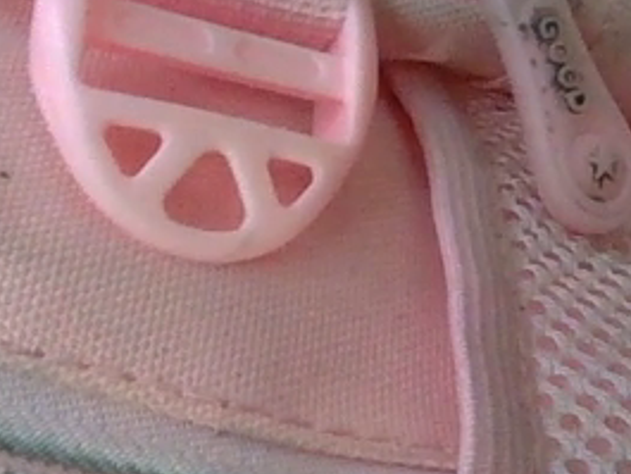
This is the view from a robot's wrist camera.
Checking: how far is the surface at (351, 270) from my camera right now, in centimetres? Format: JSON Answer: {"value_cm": 10.1}
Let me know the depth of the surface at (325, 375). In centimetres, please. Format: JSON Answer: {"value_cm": 9.5}
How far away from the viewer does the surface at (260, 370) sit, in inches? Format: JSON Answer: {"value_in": 3.7}
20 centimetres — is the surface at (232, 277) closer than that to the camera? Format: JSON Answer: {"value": true}
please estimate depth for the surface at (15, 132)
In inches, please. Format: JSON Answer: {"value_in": 3.7}
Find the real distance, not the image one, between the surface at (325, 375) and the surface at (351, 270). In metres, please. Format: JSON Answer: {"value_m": 0.013}
